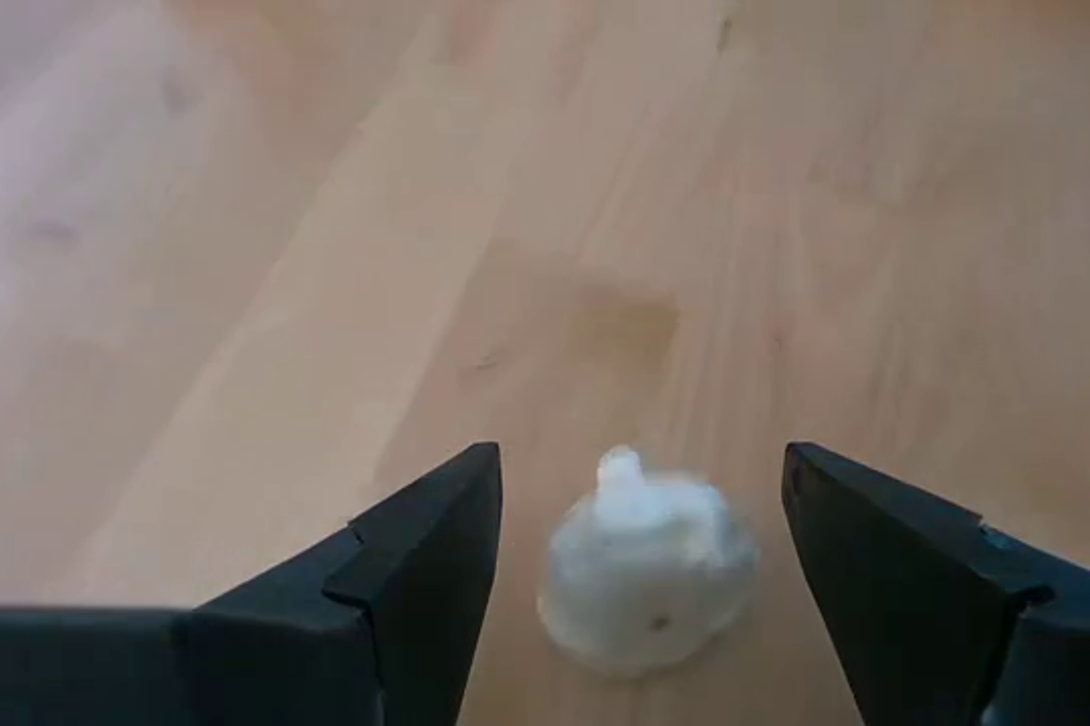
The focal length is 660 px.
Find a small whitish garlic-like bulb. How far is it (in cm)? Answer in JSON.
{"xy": [648, 575], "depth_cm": 9.6}
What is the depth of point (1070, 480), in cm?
13.4
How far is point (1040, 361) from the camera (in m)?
0.146
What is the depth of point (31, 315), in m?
0.147
